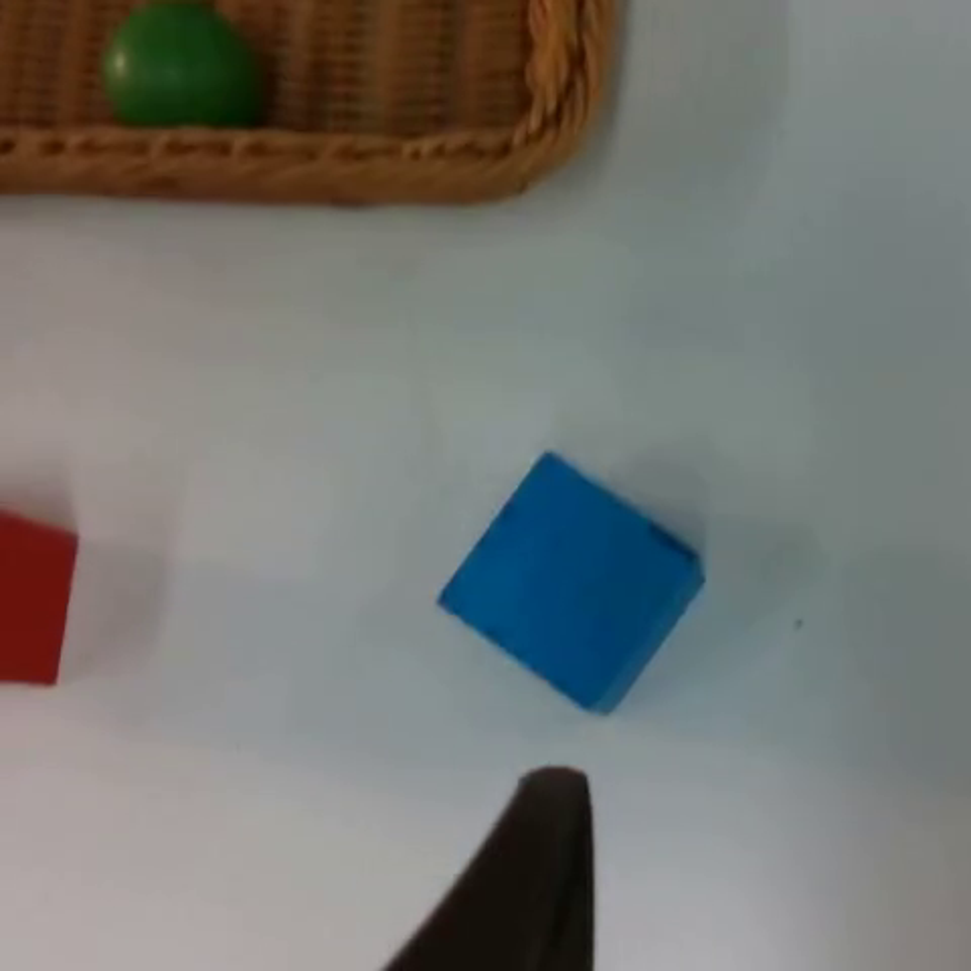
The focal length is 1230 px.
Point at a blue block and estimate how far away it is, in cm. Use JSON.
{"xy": [573, 581], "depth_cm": 31.9}
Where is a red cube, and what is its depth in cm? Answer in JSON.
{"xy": [37, 555], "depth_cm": 35.5}
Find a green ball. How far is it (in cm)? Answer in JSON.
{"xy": [183, 69], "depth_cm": 35.4}
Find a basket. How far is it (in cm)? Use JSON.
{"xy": [407, 100], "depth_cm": 38.2}
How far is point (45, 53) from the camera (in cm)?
39.8
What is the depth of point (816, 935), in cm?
33.7
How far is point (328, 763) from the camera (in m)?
0.359
